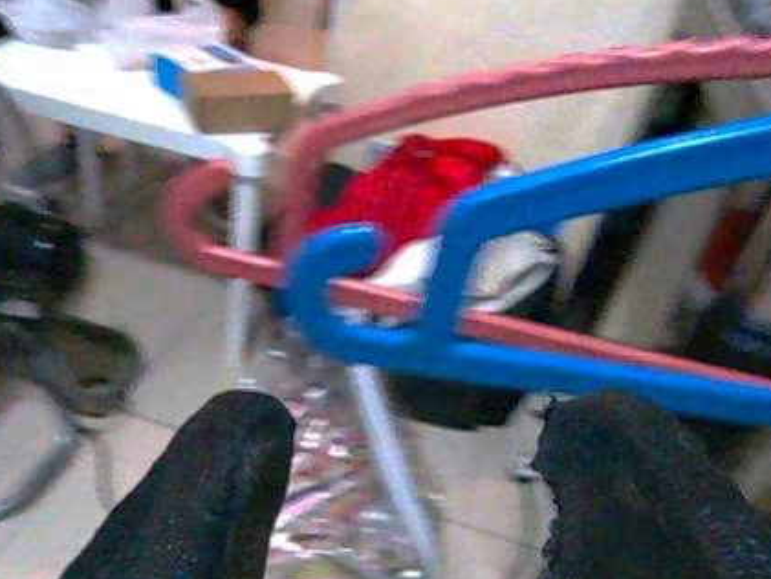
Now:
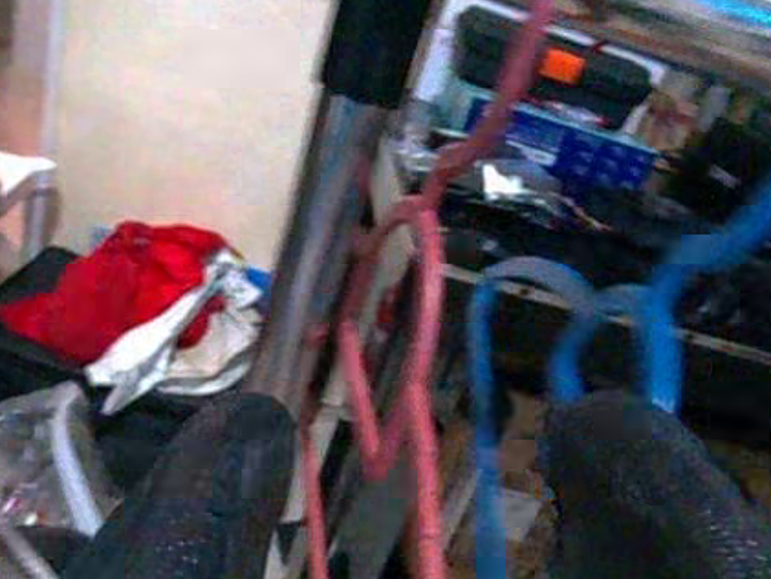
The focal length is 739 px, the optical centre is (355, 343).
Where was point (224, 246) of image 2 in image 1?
[503, 159]
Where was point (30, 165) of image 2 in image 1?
[319, 80]
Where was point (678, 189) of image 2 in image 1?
out of view
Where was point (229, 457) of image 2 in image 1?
on the gripper
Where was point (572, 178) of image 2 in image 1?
out of view
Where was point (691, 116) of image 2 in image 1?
out of view
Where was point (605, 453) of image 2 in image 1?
on the gripper
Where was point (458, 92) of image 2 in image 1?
out of view
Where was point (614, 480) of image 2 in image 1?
on the gripper
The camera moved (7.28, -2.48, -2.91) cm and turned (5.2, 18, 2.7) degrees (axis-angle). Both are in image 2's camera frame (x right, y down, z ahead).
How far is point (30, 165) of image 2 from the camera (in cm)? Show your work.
Match in image 1: (319, 80)
Lens distortion: small
With the camera's turn undone = (319, 80) rotated by (-5.2, -18, -2.7) degrees = (67, 146)
Disparity in x = 67 − 30 = 37 px
Pixels from centre = 67 − 355 = -288 px
Depth = (focal length × move right − pixels from centre × move ahead) ÷ disparity = (739 × 7.28 − (-288) × (-2.91)) ÷ 37 = (5379.92 − 838.08) ÷ 37 = 4541.84 ÷ 37 = 122.8 cm
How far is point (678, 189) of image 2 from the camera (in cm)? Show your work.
Match in image 1: out of view, so can't triangulate
Depth ≈ 102.0 cm
